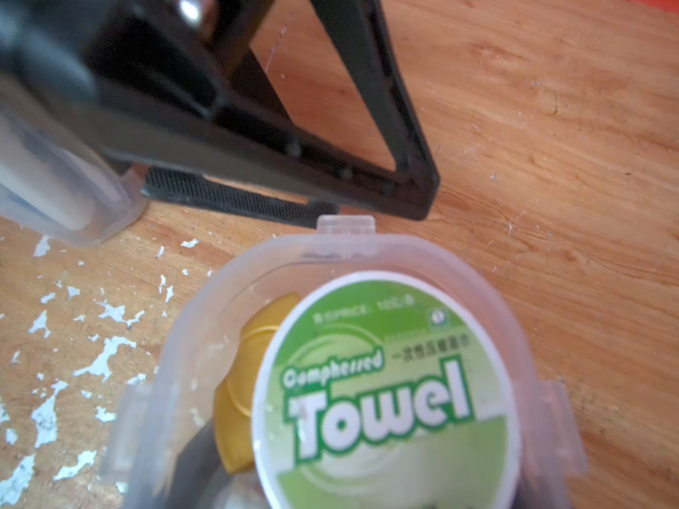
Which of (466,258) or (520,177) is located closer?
(466,258)

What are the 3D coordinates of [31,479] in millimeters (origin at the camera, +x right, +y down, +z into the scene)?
(-166, 113, 164)

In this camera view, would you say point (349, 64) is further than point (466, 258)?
No

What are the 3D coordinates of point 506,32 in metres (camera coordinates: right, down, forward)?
(0.178, -0.220, 0.304)

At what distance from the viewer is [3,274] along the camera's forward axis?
0.201 m

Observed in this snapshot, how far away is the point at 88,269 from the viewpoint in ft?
0.670

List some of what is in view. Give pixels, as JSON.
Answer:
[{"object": "open clear plastic tub", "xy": [346, 232]}, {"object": "round green-and-white tin", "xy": [385, 404]}]

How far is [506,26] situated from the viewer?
1.011ft

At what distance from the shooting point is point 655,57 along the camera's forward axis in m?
0.299

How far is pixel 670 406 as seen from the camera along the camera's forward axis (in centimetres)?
18.4

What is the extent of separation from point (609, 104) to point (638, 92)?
0.040 metres

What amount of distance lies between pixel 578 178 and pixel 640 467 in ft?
0.637

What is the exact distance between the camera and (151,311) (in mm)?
195

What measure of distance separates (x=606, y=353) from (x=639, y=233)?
102 mm

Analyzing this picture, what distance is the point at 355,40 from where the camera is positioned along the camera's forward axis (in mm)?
84

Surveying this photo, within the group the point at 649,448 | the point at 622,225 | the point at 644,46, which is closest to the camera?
the point at 649,448

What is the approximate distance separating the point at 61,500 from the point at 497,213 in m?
0.319

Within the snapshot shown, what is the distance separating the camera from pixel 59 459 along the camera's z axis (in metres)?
0.167
